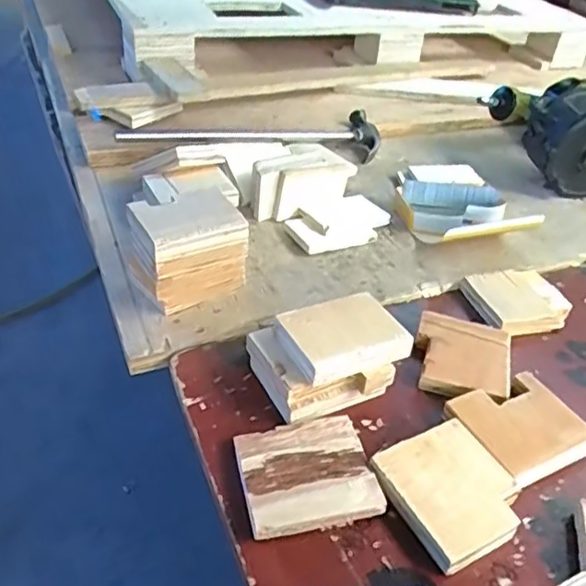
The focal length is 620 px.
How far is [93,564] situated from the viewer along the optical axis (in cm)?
103.9

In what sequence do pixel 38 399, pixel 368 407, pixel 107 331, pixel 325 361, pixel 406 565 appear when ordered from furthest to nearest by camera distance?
pixel 107 331 > pixel 38 399 > pixel 368 407 > pixel 325 361 > pixel 406 565

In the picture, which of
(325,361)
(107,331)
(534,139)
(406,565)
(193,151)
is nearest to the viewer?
(406,565)

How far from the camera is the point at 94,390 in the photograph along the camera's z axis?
1.288 meters

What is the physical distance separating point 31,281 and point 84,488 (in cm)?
67.1

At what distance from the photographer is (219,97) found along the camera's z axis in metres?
0.848

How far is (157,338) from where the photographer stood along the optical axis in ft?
1.843

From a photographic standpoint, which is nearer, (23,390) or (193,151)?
(193,151)

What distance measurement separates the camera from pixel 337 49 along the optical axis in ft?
3.718

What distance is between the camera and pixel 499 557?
40.9 centimetres

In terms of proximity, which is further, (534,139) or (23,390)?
(23,390)

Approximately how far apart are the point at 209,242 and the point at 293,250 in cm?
13.6

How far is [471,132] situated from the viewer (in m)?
0.950

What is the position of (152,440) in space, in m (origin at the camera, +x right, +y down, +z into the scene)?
(-0.266, 0.281, 1.191)

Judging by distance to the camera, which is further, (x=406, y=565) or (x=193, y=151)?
(x=193, y=151)

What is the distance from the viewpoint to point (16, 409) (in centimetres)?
123.0

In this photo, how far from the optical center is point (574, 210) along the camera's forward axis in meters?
0.788

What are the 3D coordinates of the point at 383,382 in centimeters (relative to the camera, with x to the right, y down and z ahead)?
(7.3, 7.2, 48.9)

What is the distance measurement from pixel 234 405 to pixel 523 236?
0.418 meters

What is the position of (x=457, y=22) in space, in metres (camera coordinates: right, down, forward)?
(0.298, -0.490, 1.091)

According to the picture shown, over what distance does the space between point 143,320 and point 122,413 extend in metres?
0.714

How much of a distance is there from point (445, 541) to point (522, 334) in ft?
0.836

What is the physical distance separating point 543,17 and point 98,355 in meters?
1.142
